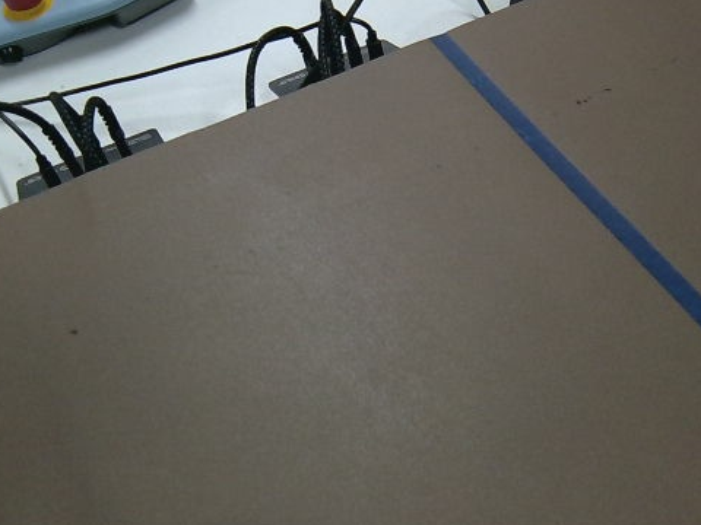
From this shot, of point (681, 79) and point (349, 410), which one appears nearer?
point (349, 410)

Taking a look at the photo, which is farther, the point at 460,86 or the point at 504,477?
the point at 460,86

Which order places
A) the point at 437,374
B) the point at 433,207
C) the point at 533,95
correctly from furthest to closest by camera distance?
the point at 533,95 > the point at 433,207 > the point at 437,374

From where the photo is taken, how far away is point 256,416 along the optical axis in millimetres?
240

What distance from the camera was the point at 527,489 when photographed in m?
0.222

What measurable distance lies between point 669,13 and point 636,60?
4.6 centimetres

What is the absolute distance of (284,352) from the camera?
25.5 cm

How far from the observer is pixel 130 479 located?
229mm

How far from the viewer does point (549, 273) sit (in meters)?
0.270

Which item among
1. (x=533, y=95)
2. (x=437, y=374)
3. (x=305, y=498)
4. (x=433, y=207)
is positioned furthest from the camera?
(x=533, y=95)

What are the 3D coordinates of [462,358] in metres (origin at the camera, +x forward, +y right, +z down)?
(0.250, 0.042, 0.036)

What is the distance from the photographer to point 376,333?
25.8 cm

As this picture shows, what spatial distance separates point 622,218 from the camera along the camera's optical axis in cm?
28.5

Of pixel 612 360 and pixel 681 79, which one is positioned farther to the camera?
pixel 681 79

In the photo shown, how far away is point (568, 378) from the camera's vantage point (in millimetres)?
244

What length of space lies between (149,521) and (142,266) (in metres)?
0.105

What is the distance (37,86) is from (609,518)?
1.574 feet

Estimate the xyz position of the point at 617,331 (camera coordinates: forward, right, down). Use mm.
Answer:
(254, 101, 26)

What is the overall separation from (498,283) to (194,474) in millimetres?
135

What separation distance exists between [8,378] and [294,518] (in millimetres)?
122

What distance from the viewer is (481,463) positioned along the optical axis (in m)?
0.227

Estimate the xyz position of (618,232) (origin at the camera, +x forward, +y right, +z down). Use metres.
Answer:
(0.281, 0.112, -0.012)

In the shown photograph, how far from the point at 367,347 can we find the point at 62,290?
127mm
